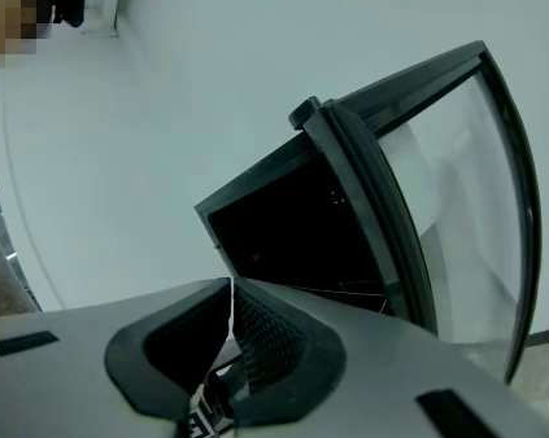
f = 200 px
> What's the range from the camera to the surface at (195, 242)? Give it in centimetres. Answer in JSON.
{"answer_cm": 102.4}
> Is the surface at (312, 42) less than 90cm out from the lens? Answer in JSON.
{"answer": true}
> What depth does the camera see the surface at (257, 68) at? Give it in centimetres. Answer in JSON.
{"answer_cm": 53.1}
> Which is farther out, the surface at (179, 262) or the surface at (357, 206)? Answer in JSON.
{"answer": "surface at (179, 262)"}
